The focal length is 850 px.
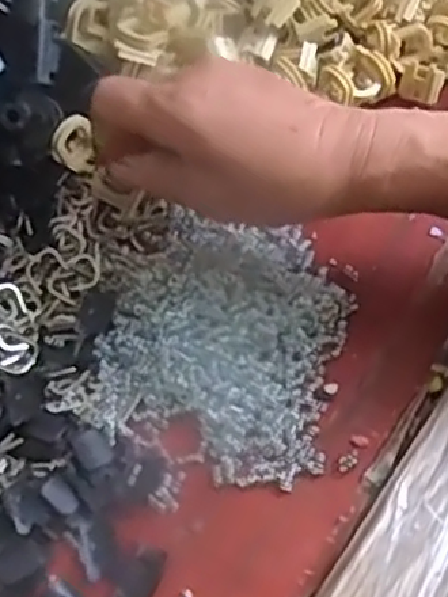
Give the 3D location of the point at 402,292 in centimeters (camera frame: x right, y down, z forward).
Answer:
(8.0, -0.3, 37.6)

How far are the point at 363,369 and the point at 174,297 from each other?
85 millimetres

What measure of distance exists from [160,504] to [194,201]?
11.7 centimetres

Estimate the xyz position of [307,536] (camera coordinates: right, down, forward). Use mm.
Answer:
(32, 88, 327)

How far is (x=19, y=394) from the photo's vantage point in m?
0.353

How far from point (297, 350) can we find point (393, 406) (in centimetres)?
4.5

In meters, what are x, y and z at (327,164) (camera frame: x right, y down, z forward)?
(0.039, -0.050, 0.310)

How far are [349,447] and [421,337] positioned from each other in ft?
0.194

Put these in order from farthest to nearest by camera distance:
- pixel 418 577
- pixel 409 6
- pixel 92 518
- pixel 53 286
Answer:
pixel 409 6 → pixel 53 286 → pixel 92 518 → pixel 418 577

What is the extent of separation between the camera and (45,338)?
0.368 metres

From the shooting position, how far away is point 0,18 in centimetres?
41.5

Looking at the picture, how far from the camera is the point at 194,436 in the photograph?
0.351 metres

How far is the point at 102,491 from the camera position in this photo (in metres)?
0.339

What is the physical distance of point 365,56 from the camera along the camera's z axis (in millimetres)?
420

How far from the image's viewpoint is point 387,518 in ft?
1.022

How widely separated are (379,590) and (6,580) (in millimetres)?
134

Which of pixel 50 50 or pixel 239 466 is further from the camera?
pixel 50 50

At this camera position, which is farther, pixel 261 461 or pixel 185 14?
pixel 185 14

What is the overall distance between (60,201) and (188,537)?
0.551 ft

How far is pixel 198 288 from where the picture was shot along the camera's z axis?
36.4cm

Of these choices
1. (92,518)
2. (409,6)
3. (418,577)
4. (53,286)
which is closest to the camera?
(418,577)

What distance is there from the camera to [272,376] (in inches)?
13.93

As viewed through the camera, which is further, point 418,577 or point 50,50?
point 50,50
